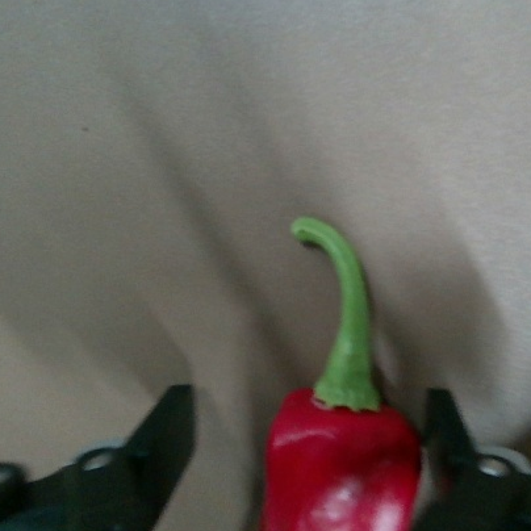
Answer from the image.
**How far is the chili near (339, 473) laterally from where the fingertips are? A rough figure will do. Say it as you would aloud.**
right by one centimetre

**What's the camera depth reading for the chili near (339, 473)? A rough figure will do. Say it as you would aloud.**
twelve centimetres

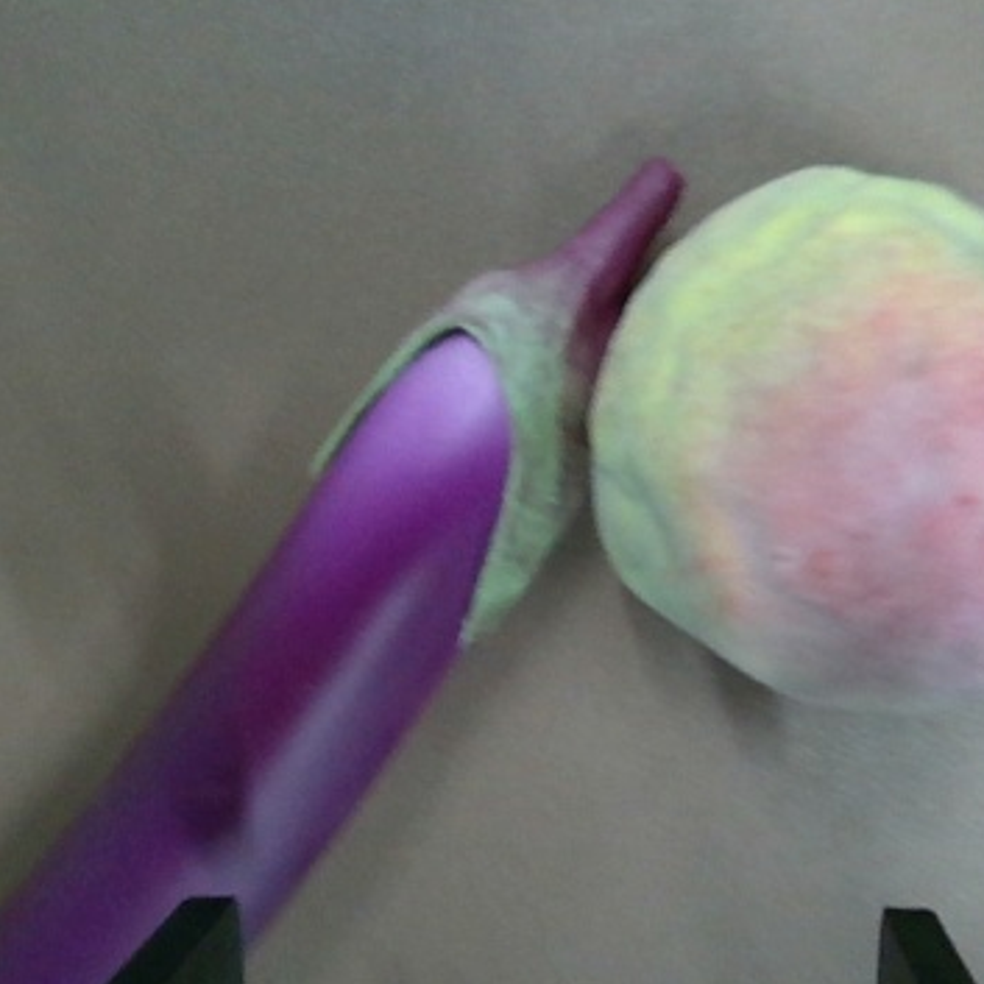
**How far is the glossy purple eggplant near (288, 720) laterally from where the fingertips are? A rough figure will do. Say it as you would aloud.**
left by four centimetres

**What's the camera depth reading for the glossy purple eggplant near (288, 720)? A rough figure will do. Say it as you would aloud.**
seventeen centimetres

